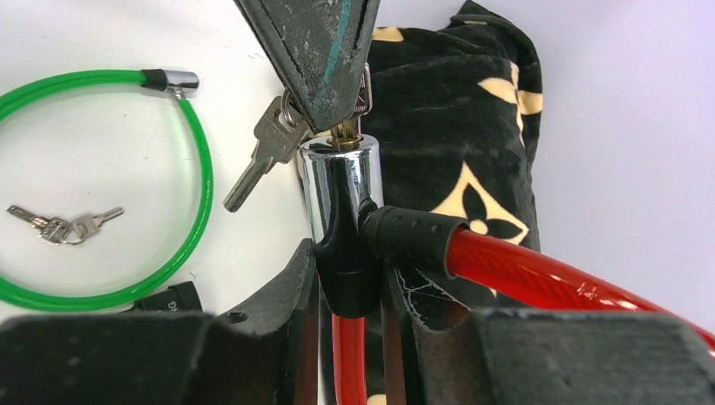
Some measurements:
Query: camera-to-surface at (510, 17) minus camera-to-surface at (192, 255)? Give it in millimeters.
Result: 204
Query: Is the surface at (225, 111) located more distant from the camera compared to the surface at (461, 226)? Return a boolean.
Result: true
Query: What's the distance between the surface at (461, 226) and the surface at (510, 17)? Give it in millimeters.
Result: 604
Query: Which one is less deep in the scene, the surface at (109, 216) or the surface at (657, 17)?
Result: surface at (109, 216)
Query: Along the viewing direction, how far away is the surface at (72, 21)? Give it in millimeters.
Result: 333
